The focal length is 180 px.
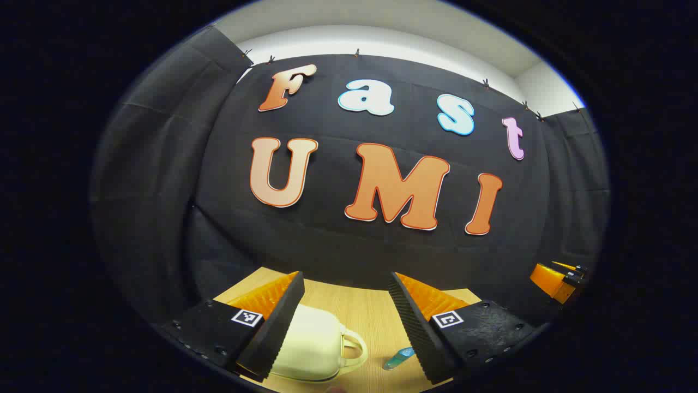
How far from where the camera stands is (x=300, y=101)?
56.9 centimetres

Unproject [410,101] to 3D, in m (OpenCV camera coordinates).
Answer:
(0.239, -0.432, 0.542)

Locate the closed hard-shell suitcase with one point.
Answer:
(313,344)

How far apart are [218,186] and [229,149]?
0.191m

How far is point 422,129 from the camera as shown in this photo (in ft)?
1.798

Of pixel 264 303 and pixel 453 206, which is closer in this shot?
pixel 264 303

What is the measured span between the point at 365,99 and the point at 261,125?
431mm

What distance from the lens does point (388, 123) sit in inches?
22.11

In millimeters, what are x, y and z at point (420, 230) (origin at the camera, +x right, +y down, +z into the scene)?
(264, 127, 588)

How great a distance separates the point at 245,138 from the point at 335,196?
48.3 cm

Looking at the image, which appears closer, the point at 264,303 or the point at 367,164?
the point at 264,303

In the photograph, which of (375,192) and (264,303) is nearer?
(264,303)

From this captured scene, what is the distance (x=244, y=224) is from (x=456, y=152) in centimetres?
90.5

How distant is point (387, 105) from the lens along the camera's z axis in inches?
21.53

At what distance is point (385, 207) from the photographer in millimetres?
590

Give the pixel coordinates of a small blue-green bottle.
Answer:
(398, 358)

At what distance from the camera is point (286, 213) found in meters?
0.638

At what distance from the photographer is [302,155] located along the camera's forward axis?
1.930 feet

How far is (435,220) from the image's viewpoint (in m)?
0.565
